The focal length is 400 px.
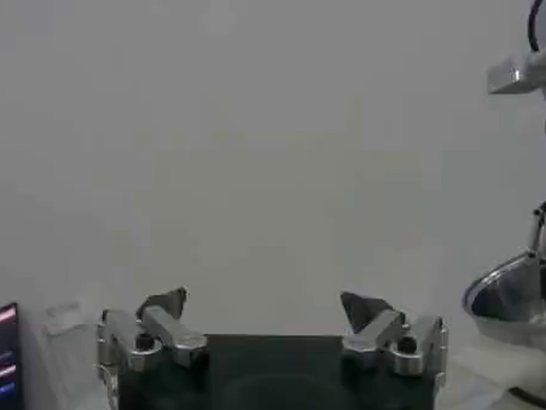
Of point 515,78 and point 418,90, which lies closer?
point 515,78

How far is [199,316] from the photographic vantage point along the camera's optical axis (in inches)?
27.70

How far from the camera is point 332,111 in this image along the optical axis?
2.220 ft

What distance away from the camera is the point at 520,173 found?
683mm

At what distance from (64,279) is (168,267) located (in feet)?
0.68

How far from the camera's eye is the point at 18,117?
702 millimetres

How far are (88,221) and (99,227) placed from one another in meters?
0.02

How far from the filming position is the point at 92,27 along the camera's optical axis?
679 mm

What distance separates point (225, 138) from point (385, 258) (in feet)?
1.11

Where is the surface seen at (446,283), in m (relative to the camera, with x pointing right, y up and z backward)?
(0.287, -0.130, -0.684)

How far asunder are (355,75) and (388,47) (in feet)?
0.23

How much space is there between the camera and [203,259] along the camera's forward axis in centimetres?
69.9

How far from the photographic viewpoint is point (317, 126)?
0.68 meters

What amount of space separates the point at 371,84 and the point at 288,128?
157 mm

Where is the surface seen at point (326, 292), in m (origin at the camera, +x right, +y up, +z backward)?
(0.090, -0.148, -0.690)

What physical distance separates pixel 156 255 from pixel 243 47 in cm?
39.4

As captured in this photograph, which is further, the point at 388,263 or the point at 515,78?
the point at 388,263

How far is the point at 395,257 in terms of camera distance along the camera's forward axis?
68.5 centimetres

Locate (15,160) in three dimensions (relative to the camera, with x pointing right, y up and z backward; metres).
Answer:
(-0.484, 0.084, -0.711)

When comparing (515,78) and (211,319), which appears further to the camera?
(211,319)

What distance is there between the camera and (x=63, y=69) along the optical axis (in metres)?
0.69
